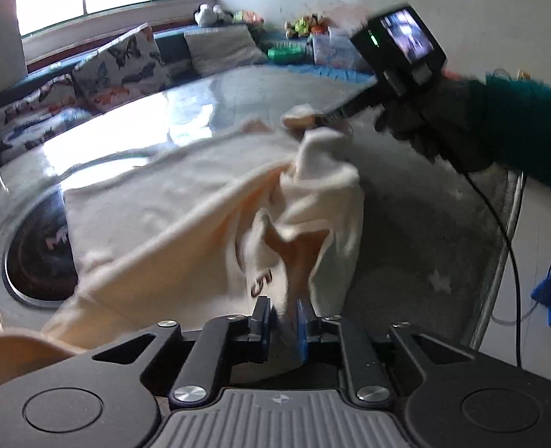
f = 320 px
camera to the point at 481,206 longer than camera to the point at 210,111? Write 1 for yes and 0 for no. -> 0
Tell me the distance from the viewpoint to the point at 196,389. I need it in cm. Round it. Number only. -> 6
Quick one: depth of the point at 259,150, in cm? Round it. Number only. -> 37
